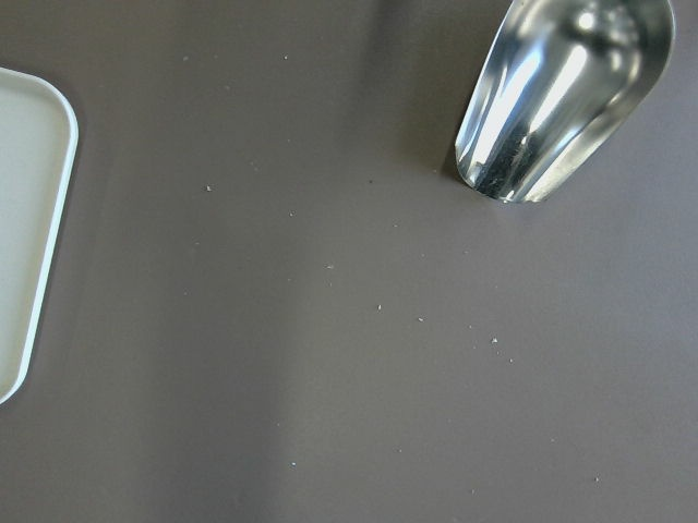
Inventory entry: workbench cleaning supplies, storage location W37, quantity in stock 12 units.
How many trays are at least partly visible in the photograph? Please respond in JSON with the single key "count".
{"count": 1}

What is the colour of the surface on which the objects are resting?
Dark grey

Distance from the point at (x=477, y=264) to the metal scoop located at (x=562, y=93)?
11.7 cm.

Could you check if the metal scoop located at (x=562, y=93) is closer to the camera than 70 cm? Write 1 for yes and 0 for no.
1

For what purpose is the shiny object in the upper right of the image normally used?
It is normally used for scooping up and transferring loose, dry materials.

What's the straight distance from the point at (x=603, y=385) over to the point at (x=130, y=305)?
32.3 cm.

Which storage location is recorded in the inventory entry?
Location W37

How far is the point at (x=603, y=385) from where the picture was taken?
34.2 cm.

